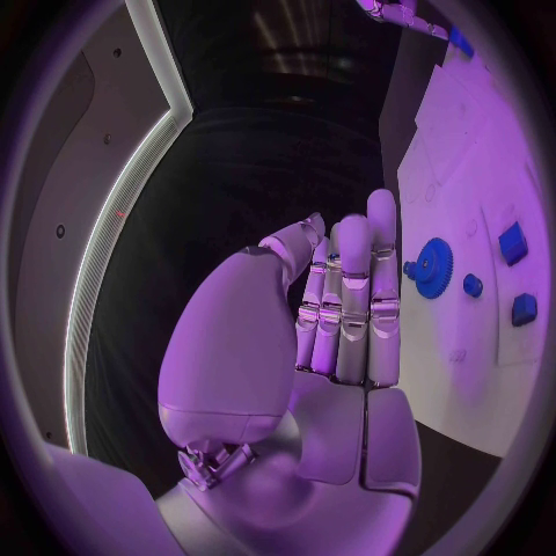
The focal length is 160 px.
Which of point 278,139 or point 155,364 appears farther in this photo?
point 278,139

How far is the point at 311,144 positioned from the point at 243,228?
1.978 ft

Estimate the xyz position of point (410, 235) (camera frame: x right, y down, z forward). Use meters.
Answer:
(0.222, -0.060, 0.211)

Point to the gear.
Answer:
[434,266]

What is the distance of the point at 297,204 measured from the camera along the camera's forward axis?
72.9 centimetres

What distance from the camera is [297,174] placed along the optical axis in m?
0.774

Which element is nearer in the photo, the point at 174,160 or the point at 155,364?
the point at 155,364

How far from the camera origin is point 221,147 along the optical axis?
892mm

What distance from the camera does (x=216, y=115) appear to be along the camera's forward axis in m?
1.016

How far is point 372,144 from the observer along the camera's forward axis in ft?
2.612

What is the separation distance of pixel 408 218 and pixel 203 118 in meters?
1.626

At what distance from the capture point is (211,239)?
0.720 metres

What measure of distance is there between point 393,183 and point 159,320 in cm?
100.9

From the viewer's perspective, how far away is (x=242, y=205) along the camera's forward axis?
75.2 centimetres

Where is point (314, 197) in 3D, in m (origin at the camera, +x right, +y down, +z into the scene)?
(0.169, -0.325, 0.732)

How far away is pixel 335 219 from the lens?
69.2 cm

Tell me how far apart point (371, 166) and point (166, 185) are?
1.350 m

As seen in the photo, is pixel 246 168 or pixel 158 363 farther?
pixel 246 168
